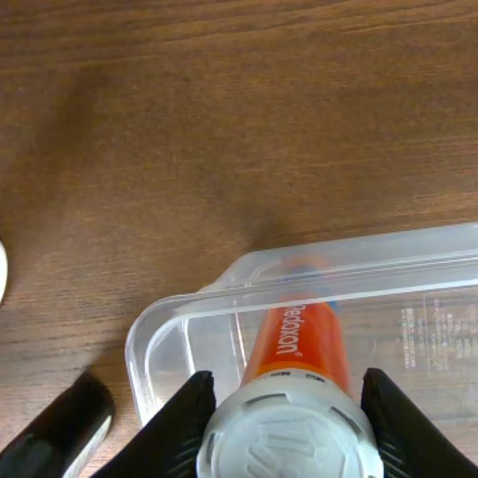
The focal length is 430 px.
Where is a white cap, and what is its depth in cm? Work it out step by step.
Position in the image: (287, 429)
Edges: (209, 423), (368, 423)
Apparent size = 368 − 209 = 159 px
True size ≈ 3.0 cm
Depth = focal length × true size / apparent size = 430 × 3.0 / 159 = 8.1 cm
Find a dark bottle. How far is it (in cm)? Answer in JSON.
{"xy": [51, 449], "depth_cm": 20.5}
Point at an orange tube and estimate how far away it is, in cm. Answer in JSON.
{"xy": [299, 344], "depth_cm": 10.2}
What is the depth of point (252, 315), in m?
0.236
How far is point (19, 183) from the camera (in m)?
0.232
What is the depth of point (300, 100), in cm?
21.3
